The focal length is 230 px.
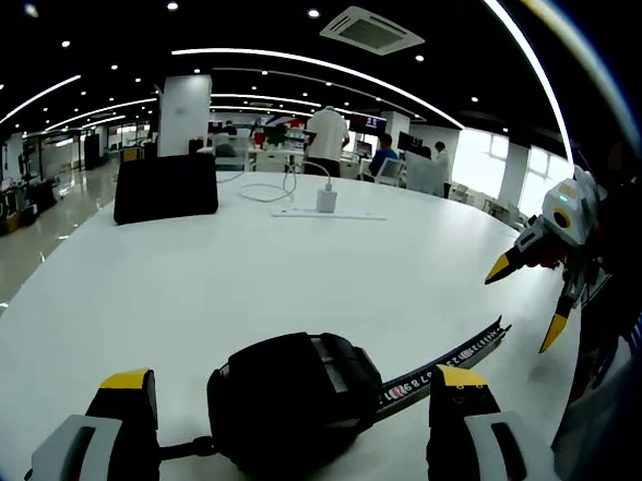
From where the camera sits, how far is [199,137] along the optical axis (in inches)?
179.42

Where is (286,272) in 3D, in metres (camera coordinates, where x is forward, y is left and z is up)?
(0.287, 0.043, -0.040)

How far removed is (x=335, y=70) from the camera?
3.972 meters

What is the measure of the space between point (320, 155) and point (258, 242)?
113.83 inches

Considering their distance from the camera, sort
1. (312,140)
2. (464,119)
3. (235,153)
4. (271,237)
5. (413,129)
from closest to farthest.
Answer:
(271,237) < (235,153) < (312,140) < (464,119) < (413,129)

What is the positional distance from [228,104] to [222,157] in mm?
3984

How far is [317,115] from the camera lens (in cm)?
288.8

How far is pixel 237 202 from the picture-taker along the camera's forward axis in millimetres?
527

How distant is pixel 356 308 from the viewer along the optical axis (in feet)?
0.801

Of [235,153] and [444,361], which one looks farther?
[235,153]

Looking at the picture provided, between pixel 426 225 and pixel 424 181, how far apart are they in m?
1.076

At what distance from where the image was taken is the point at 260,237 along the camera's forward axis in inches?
14.55

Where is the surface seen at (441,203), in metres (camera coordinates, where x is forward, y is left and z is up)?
(1.154, -0.668, 0.214)

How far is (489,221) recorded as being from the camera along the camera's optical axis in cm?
108.6

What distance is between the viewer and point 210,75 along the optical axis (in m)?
3.946

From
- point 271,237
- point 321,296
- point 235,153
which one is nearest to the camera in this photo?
point 321,296

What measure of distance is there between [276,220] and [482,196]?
19.172 ft

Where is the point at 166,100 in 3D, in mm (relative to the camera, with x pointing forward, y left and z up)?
(3818, 3490, 3400)

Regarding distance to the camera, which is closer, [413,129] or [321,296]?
[321,296]

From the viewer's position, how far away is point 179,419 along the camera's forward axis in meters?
0.096

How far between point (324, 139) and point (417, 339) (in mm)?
3091

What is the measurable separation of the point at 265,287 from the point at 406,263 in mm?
236

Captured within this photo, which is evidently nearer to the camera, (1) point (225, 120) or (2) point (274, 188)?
(2) point (274, 188)
